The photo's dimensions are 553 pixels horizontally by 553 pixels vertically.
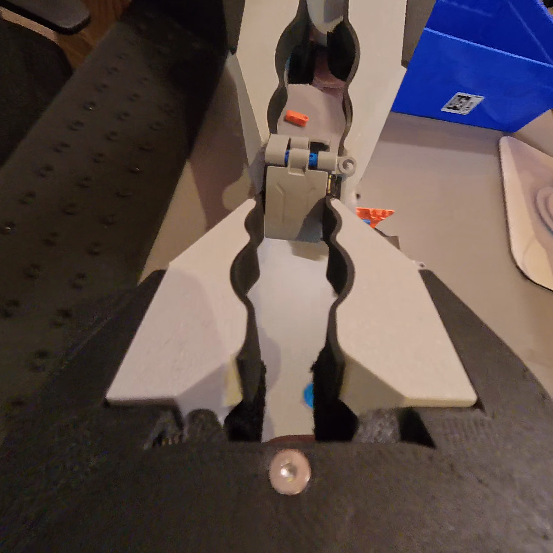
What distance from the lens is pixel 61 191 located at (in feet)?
0.710

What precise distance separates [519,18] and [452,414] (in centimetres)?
61.6

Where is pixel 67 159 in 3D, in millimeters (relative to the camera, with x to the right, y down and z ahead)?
(-136, -78, 225)

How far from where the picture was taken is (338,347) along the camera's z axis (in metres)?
0.074

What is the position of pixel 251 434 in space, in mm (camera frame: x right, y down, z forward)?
(-13, 91, 219)

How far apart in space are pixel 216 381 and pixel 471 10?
638 millimetres

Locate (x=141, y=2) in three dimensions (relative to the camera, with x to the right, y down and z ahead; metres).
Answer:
(-0.122, -0.250, 0.290)

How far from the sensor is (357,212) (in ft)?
0.902

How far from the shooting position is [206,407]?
7.1 cm

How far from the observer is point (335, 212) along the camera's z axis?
116 mm

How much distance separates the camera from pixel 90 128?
0.238 m

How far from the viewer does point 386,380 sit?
0.223 feet

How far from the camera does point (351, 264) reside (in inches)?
3.73

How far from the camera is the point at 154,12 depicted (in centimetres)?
29.2

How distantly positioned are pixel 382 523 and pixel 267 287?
211 mm

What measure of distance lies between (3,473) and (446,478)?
0.216ft

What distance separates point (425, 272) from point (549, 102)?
1.537 feet

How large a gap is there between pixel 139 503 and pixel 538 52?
1.998 feet
